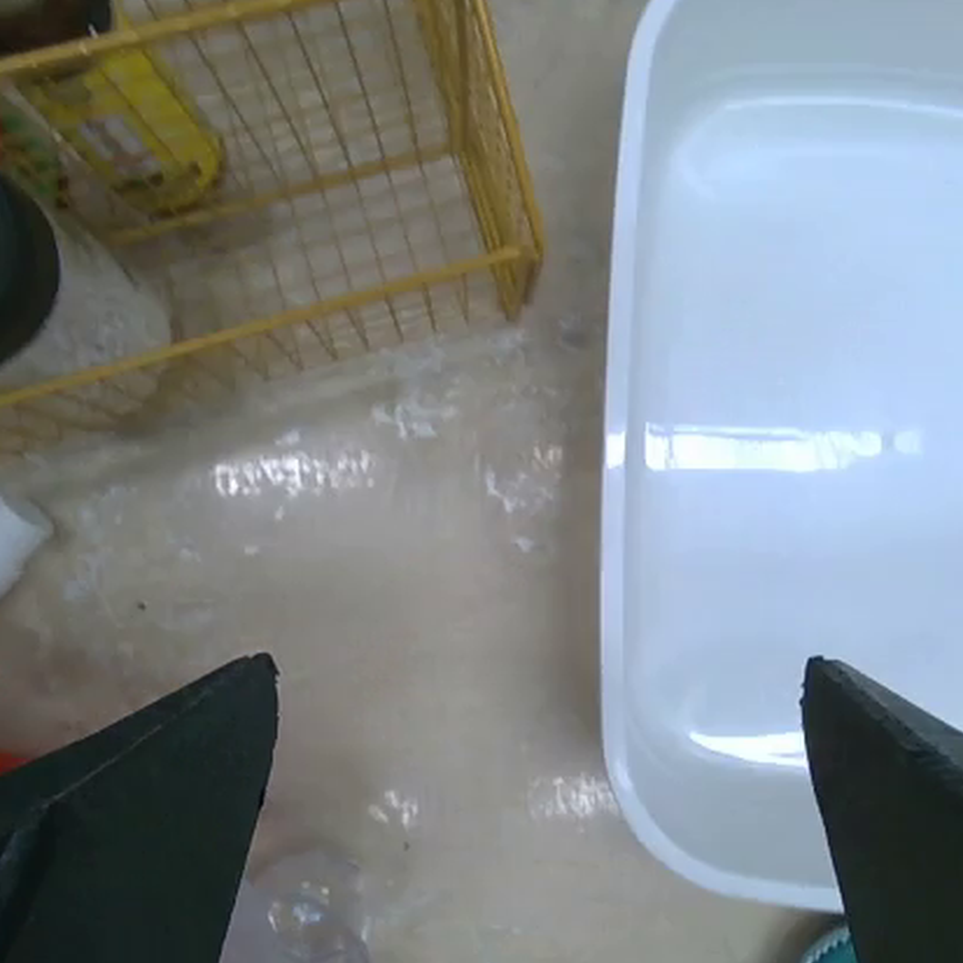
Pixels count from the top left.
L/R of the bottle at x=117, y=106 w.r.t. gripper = left
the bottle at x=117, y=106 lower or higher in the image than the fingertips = higher
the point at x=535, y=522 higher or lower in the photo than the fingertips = higher
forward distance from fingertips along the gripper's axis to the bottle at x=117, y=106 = 7.3 inches
